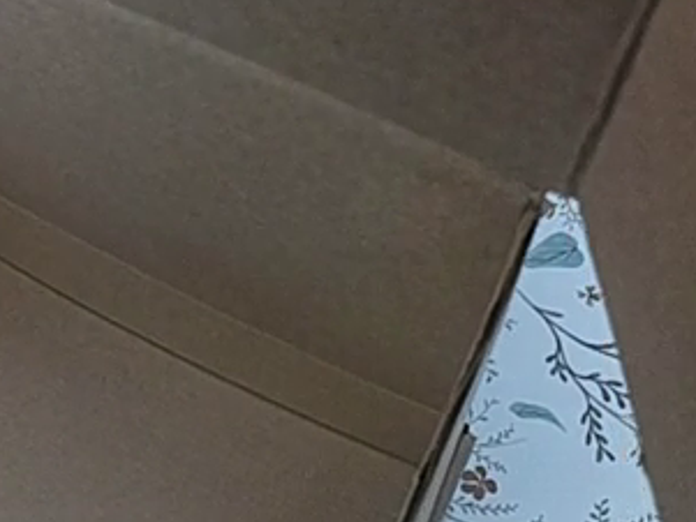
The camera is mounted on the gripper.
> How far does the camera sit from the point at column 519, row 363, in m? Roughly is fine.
0.33
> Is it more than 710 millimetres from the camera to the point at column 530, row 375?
No.
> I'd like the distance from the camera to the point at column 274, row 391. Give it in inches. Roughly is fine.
12
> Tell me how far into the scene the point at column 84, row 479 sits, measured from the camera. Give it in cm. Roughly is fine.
29
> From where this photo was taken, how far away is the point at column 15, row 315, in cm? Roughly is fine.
32
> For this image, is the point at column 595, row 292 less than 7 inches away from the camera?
No.
